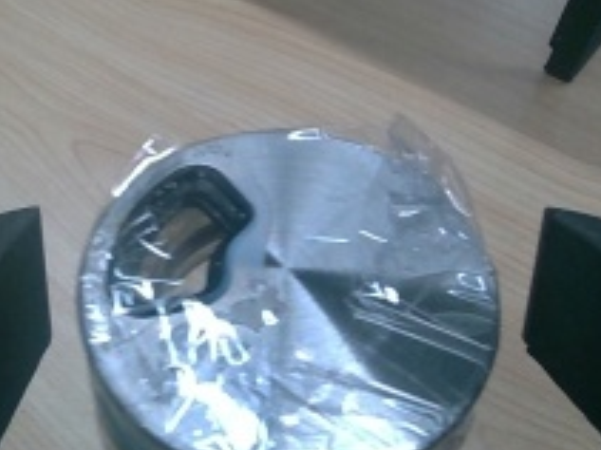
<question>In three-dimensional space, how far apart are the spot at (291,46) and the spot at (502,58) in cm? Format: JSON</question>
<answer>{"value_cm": 11.5}</answer>
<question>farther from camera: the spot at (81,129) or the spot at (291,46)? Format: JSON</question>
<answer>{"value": "spot at (291,46)"}</answer>
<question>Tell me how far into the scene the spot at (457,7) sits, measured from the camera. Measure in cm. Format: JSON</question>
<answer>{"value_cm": 38.2}</answer>
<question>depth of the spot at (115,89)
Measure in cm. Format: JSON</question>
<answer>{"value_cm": 31.1}</answer>
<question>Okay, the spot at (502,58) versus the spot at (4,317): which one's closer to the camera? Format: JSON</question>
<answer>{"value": "spot at (4,317)"}</answer>
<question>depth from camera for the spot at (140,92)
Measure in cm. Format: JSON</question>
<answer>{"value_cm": 31.1}</answer>
